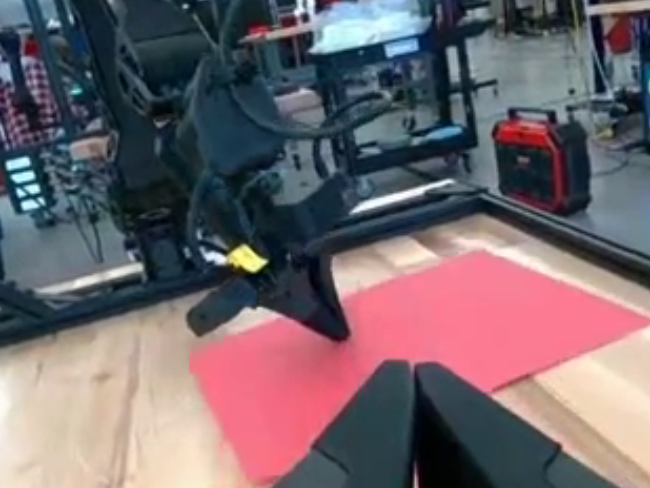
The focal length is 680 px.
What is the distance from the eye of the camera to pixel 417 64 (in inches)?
144.33

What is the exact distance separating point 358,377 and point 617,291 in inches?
8.50

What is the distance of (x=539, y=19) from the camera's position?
4394mm

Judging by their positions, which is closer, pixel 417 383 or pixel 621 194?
pixel 417 383

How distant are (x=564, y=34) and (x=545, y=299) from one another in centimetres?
421.7

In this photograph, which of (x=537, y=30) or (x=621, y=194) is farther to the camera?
(x=537, y=30)

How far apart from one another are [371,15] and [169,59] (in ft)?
9.839

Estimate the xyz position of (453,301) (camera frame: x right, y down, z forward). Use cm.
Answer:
(11.0, 5.0, 57.8)

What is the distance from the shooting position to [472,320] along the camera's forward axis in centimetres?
53.6

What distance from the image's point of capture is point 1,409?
1.901 feet

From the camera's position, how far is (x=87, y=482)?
1.466 ft

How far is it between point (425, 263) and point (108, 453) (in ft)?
1.143

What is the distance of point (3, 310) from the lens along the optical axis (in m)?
0.764

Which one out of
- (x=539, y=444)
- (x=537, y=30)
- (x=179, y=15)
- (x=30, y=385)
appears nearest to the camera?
(x=539, y=444)

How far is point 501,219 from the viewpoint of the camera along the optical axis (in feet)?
2.517

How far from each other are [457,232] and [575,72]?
12.663 feet

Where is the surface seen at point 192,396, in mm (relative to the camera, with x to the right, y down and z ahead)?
(-101, 118, 526)

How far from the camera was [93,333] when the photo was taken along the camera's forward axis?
702mm

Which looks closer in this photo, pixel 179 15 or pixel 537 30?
pixel 179 15

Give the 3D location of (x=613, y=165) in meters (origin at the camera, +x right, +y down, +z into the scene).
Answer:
(1.582, -0.431, 3.684)

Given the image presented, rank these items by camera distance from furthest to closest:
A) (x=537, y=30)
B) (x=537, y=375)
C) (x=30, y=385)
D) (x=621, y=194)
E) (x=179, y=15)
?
(x=537, y=30), (x=621, y=194), (x=30, y=385), (x=179, y=15), (x=537, y=375)

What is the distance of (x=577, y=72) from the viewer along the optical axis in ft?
13.724

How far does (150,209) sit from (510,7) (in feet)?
14.252
